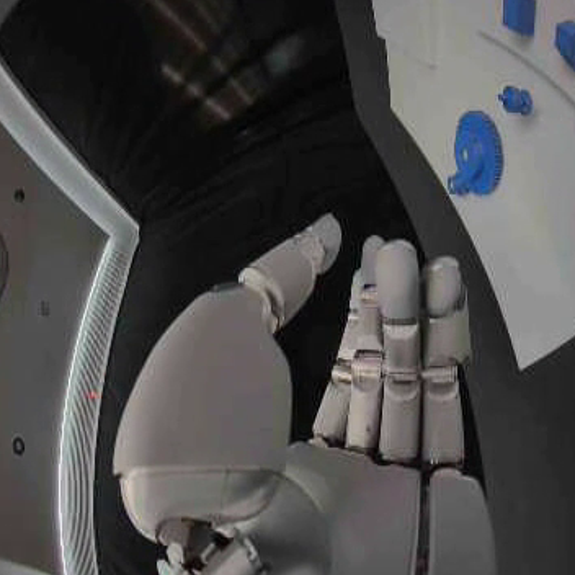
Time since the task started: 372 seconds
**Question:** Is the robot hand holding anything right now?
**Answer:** No, the hand is open and isn't holding anything.

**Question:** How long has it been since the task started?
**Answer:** It has been 372 seconds since the task started.

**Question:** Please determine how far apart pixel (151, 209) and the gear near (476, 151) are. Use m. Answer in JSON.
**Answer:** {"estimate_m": 2.21}

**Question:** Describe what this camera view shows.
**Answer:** A light grey robotic hand with jointed fingers reaches up from the bottom of the view over a dark, shiny surface. At the upper right, several blue parts, including a toothed wheel, rest on a white surface. A glowing white strip edges a grey panel on the left.

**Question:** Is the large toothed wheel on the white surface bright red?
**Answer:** No, the large toothed wheel is blue.

